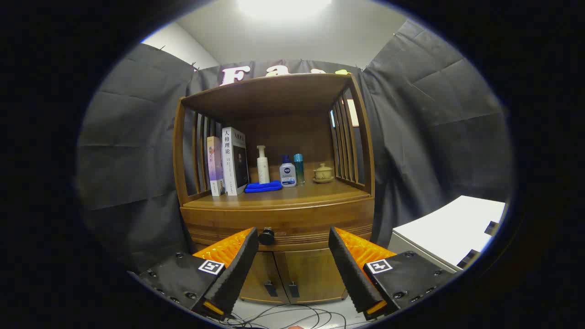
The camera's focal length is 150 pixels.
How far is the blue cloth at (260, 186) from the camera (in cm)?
54.2
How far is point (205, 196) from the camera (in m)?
0.464
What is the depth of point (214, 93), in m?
0.358
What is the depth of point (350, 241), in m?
0.107
